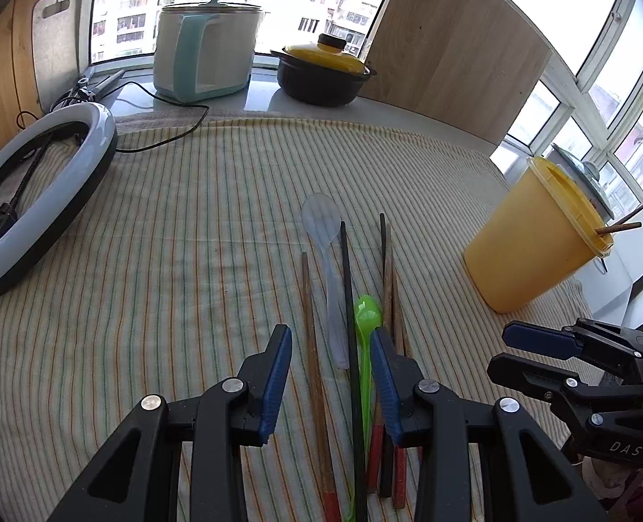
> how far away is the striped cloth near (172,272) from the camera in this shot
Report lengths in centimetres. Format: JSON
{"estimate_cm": 18}
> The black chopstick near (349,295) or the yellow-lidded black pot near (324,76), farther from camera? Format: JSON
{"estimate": "yellow-lidded black pot"}
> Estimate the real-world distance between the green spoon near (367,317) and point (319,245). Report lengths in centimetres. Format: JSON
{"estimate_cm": 7}
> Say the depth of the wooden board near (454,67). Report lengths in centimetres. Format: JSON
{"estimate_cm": 47}
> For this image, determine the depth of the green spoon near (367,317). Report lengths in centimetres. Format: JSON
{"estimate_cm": 19}
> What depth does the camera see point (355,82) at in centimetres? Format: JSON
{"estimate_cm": 39}
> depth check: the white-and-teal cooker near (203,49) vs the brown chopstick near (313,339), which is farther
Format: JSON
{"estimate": "white-and-teal cooker"}
